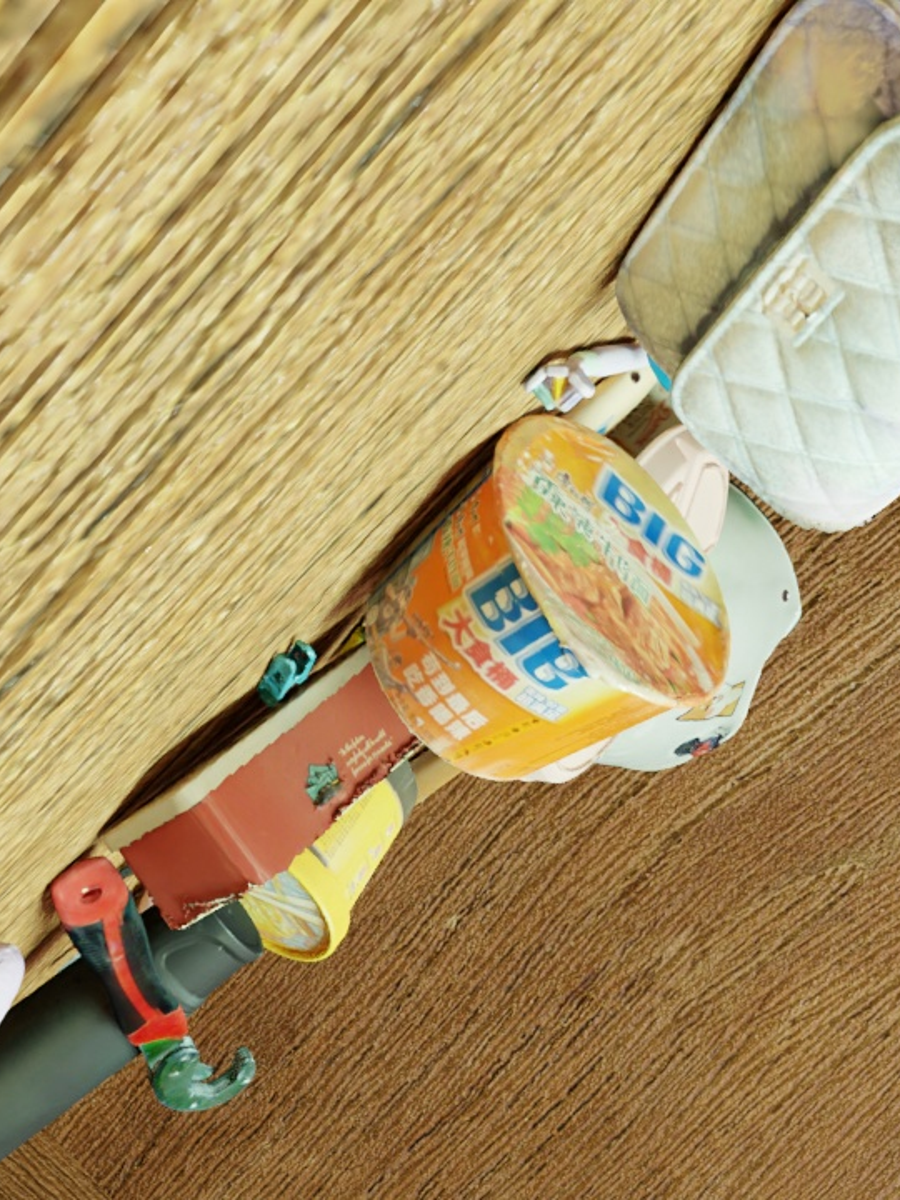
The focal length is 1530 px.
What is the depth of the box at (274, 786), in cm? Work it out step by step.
Edge pixels: (144, 890), (392, 708)
Real size ≈ 14.9 cm
Size in the image = √((392 − 144)² + (890 − 708)²) = 308 px
Depth = focal length × real size ÷ size in the image = 1530 × 14.9 ÷ 308 = 74.0 cm
